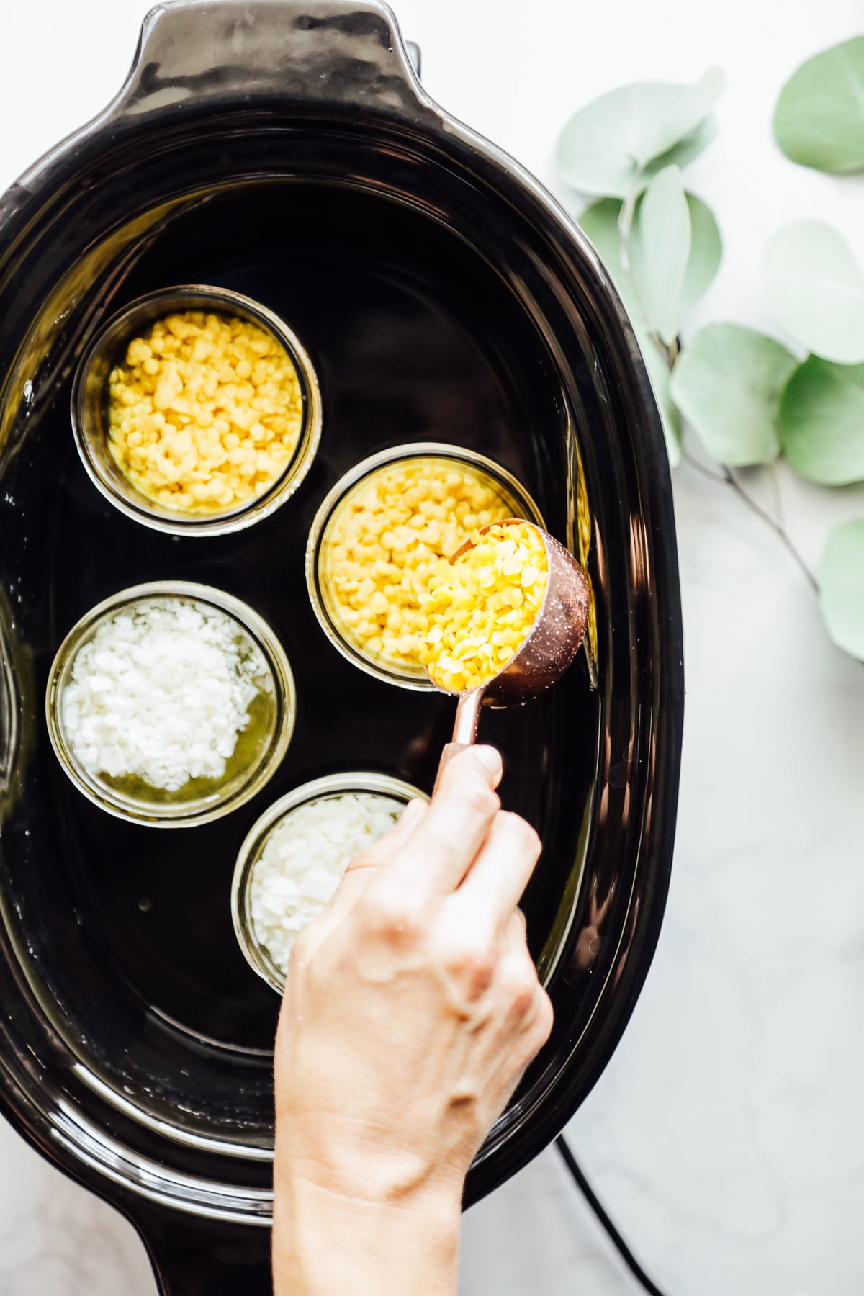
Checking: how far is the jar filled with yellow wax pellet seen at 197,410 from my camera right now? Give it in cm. Maybe 42 cm.
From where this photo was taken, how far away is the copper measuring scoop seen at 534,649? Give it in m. 0.37 m, roughly.
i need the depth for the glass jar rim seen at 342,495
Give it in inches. Roughly 17 in from the viewpoint.
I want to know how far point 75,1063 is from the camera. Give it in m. Around 0.40 m.
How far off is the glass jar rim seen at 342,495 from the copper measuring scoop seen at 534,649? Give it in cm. I get 9 cm.
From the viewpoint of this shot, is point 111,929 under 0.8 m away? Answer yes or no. yes
